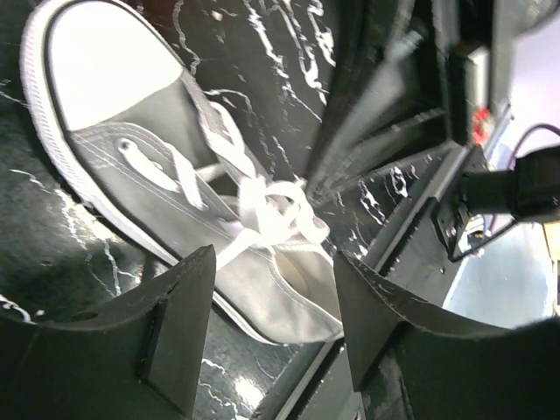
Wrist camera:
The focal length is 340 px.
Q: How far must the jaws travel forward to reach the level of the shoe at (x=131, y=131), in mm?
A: Roughly 56 mm ahead of the tips.
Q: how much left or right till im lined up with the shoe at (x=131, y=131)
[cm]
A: That's 7.2 cm left.
